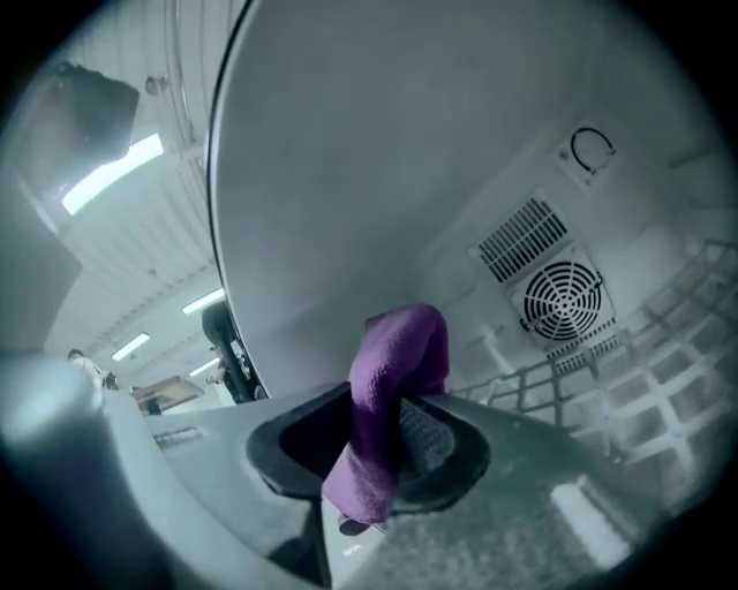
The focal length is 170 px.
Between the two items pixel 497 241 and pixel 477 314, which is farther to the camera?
pixel 477 314

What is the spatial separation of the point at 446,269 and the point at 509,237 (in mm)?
76

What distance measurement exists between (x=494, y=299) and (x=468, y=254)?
5.6cm

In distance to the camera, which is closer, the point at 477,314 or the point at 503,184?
the point at 503,184

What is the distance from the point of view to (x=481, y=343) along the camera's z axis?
0.612 ft

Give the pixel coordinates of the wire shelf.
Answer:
(657, 357)

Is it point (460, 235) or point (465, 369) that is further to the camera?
point (465, 369)

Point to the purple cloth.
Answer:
(390,379)

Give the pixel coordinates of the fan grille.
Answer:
(564, 303)

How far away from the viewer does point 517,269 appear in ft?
0.462

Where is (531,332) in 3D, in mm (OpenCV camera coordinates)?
(163, 36, 141)

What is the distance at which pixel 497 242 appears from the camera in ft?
0.486

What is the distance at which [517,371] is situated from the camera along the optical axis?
0.514ft

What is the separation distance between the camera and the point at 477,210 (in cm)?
15.1

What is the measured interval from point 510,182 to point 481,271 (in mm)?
94

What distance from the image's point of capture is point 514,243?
137mm

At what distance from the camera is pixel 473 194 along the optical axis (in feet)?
0.467

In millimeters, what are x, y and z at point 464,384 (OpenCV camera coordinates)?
(127, 121, 211)

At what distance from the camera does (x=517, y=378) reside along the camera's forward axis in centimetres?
15.6

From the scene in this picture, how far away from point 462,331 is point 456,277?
6.9 cm
